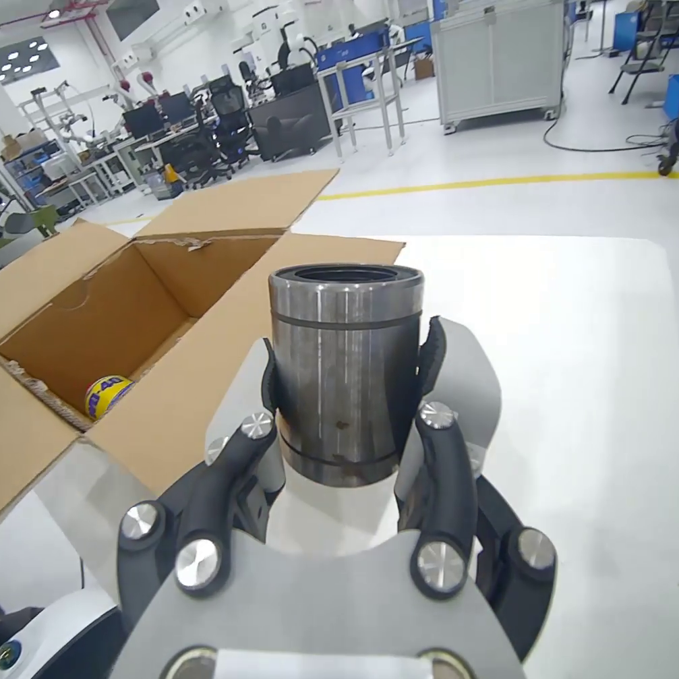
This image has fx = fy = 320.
Query: What's the real length of the steel cylinder at [345, 363], longest dimension? (in centimeters) Leave out the unit.
Result: 7.9
Query: teleop here, will the steel cylinder at [345, 363] fit between the pads at 7cm open? Return a boolean.
Result: true
Query: Say the depth of the steel cylinder at [345, 363]. (in centimeters) Leave out the unit.
Result: 9.6
